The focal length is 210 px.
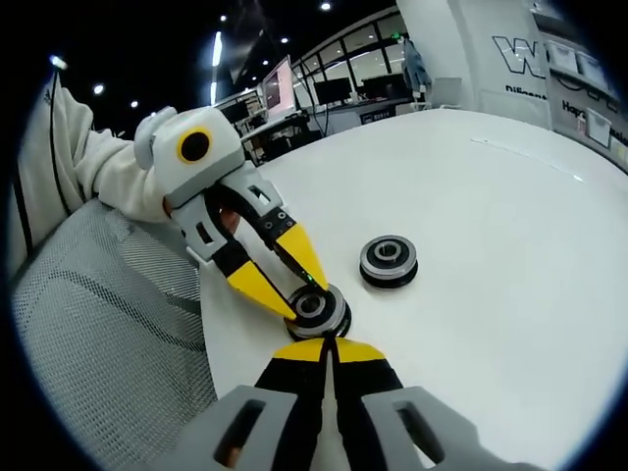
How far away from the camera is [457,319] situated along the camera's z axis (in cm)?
10.5

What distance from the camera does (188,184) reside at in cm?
12.4

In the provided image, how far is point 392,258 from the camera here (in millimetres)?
137

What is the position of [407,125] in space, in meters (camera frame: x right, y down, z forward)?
(0.268, -0.372, 0.553)

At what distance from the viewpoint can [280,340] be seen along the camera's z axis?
134 mm

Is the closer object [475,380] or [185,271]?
[475,380]

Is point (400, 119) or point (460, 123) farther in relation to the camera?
point (400, 119)

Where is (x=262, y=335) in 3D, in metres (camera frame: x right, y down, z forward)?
(-0.046, 0.071, 0.141)

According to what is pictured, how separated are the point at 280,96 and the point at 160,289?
82.6 cm

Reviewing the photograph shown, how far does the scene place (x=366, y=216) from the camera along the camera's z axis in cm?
22.1

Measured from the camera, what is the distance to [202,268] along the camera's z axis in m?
0.24

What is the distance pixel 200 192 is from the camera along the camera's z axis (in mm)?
142

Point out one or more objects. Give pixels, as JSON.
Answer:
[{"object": "rubber ring", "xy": [341, 319]}]

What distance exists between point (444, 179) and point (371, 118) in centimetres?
209.9

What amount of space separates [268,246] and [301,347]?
0.272ft

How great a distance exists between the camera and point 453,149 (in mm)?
315

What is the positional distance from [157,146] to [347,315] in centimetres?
17.1

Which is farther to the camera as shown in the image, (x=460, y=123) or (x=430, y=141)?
(x=460, y=123)
